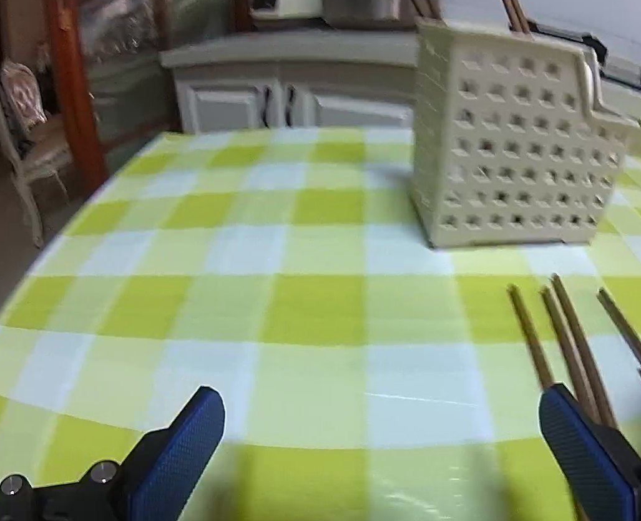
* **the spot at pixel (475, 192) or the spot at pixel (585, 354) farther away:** The spot at pixel (475, 192)
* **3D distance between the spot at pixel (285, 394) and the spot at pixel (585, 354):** 163 mm
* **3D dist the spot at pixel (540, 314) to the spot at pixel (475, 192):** 87 mm
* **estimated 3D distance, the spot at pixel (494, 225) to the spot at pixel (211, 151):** 337 mm
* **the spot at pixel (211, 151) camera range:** 441 mm
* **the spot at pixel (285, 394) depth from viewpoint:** 177 mm
